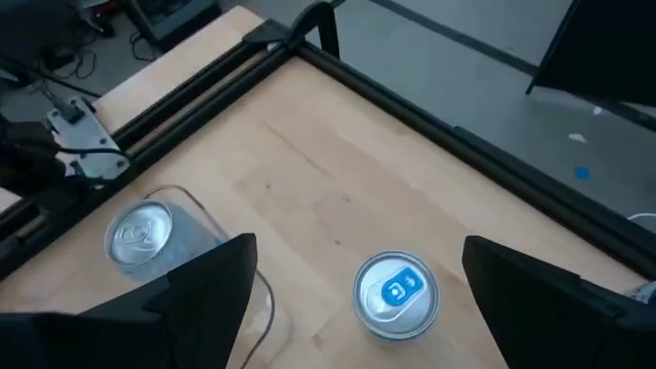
Prompt: Should you shift left or right to be lined up with the blue tab can at (395, 286)?
Response: right

Prompt: The gripper must shift which way to line up with the black frame rail at (618, 236), left or right?
Response: right

Prompt: Operator here: in the gripper camera, should I jog up or down to aim at the blue tab can at (395, 286)?
Response: down

Prompt: How far from the camera would you say the black frame rail at (618, 236) is? I need it in millimetres. Just the number.
Response: 301

